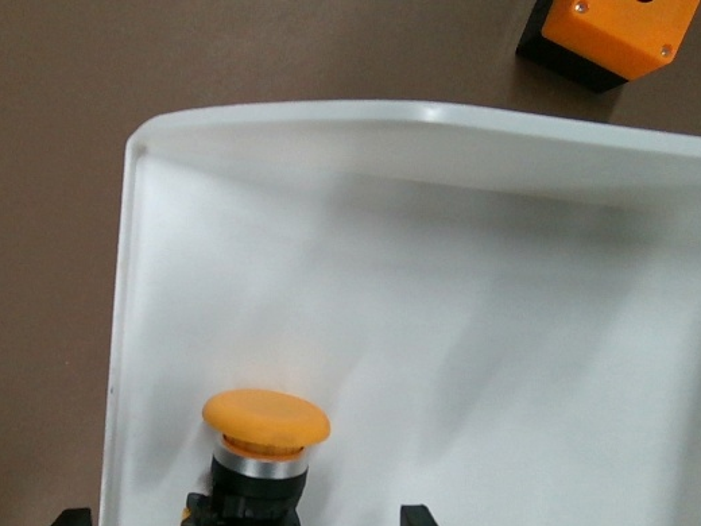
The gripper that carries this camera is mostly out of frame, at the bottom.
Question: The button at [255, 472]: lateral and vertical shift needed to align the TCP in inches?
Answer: That's 0.1 inches right and 0.7 inches up.

